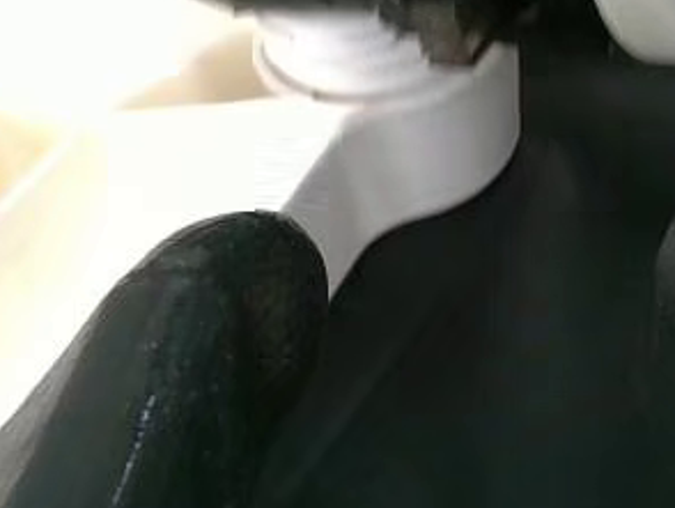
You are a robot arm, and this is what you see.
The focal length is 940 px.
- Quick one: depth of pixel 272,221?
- Approximately 9.6cm.
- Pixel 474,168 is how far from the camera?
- Somewhere near 21.1cm.
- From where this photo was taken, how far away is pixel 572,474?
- It's about 17.4cm away.
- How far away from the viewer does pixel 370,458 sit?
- About 18.6cm.
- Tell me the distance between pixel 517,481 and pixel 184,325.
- It's about 12.0cm.
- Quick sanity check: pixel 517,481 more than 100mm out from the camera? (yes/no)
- Yes
